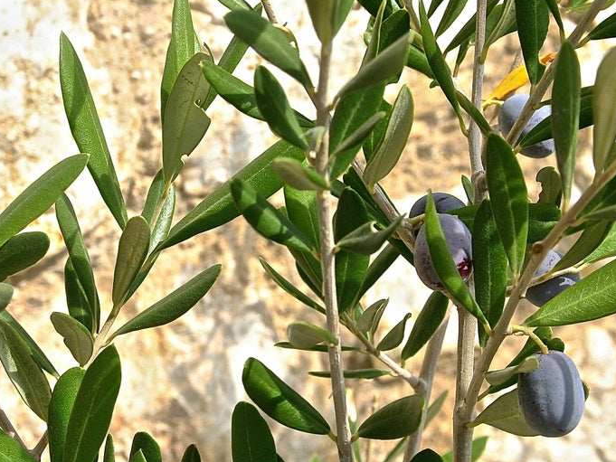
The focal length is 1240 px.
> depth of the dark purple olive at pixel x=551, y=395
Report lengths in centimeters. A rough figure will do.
Depth: 30 cm.
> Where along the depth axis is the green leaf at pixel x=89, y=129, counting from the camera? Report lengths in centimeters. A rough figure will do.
I'd say 34 cm.
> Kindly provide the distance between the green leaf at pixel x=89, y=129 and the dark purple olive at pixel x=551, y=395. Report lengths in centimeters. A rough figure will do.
I get 14 cm.
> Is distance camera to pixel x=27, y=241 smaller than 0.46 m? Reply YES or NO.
YES.
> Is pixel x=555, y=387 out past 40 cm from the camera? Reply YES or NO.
NO.
